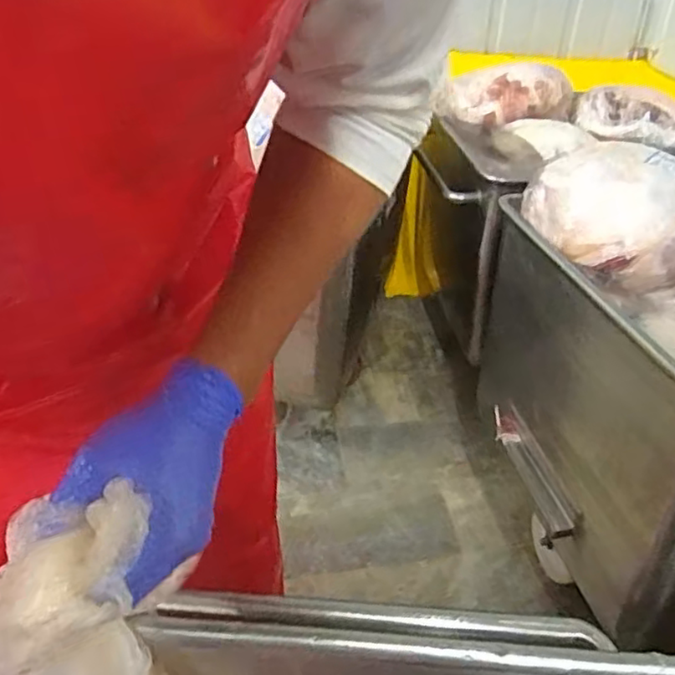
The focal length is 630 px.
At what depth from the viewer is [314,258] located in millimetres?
410

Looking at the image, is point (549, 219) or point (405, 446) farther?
point (405, 446)

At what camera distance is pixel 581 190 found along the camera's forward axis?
96.3 cm

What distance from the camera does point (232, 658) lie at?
2.007 ft

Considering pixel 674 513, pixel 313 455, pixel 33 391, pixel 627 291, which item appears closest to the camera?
pixel 33 391

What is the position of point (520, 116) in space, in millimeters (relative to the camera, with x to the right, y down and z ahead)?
(459, -550, 1530)

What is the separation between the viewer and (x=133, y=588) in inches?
14.69

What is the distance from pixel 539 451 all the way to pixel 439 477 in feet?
1.32

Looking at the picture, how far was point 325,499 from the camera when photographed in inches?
55.21

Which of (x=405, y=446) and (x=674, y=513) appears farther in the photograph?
(x=405, y=446)

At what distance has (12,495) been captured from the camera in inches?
19.97

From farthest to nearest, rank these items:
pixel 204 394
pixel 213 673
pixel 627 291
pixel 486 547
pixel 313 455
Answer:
pixel 313 455, pixel 486 547, pixel 627 291, pixel 213 673, pixel 204 394

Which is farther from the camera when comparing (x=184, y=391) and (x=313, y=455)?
(x=313, y=455)

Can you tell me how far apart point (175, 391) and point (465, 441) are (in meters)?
1.25

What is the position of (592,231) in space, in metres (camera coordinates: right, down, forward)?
(0.393, -0.163, 0.935)

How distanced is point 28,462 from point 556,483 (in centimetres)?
79.0

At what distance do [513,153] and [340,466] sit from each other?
838 mm

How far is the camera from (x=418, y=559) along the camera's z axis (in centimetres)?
127.3

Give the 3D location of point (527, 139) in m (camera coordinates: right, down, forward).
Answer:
(0.459, -0.476, 1.474)

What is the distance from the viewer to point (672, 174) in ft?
3.18

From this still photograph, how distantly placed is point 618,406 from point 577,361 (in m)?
0.12

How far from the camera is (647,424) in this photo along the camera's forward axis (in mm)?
773

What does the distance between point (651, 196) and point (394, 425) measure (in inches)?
34.25
